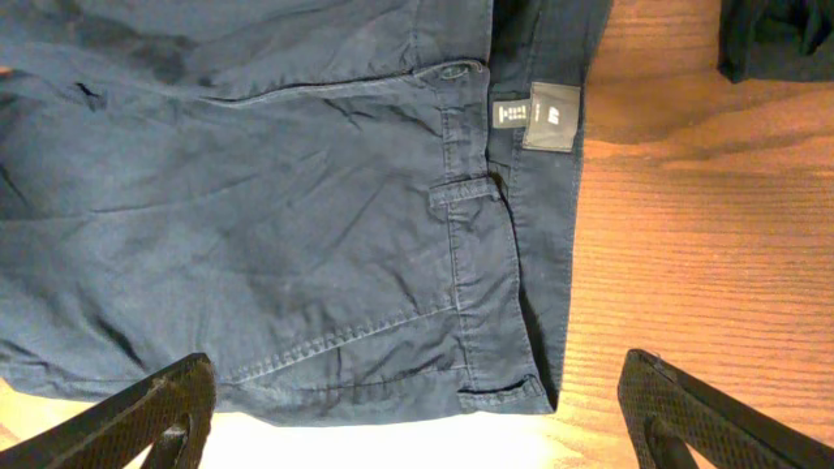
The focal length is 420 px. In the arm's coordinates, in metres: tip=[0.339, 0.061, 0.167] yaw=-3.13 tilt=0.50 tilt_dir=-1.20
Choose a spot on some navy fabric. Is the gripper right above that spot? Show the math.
Navy fabric: at (276, 213)
Spot straight below the gripper: (467, 298)
Offset right in the image ≈ -0.133 m
Offset up in the image ≈ 0.056 m
Image right, in the arm's axes = (cos(yaw), sin(yaw)) = (cos(-3.13), sin(-3.13)) = (-1.000, -0.012)
Image up, in the arm's axes = (-sin(yaw), cos(yaw)) = (0.012, -1.000)
Move = offset right × image right + offset up × image up = -0.133 × (-1.000, -0.012) + 0.056 × (0.012, -1.000) = (0.134, -0.054) m
New position = tip + move = (0.339, 0.061) + (0.134, -0.054) = (0.473, 0.007) m
Length of the move = √(0.134² + (-0.054)²) = 0.144 m
Lined up (within 0.02 m)? 0.144 ≥ 0.02, so no
